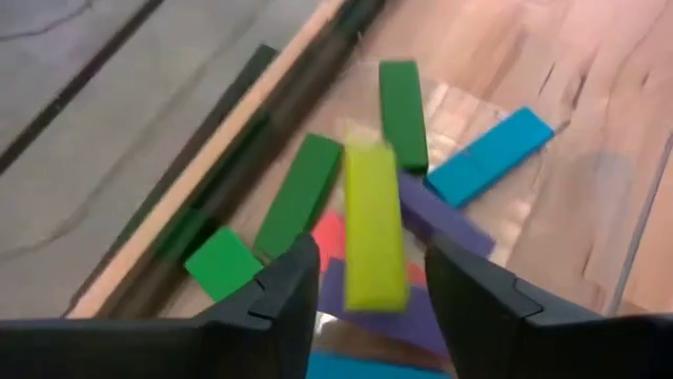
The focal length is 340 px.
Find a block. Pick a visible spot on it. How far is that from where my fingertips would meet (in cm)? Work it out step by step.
Where the fingertips would meet: at (371, 252), depth: about 11.0 cm
Block: at (485, 161), depth: about 18.8 cm
Ahead = object depth - fingertip depth = 18.8 - 11.0 = 7.8 cm
Right of the fingertips: about 7.0 cm
Down from the fingertips: about -3.6 cm
Distance = sqrt(ahead^2 + right^2 + down^2) = sqrt(7.8^2 + 7.0^2 + (-3.6)^2) = 11.1 cm
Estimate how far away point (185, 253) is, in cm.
19.1
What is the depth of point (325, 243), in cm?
17.4
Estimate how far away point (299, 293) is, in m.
0.070
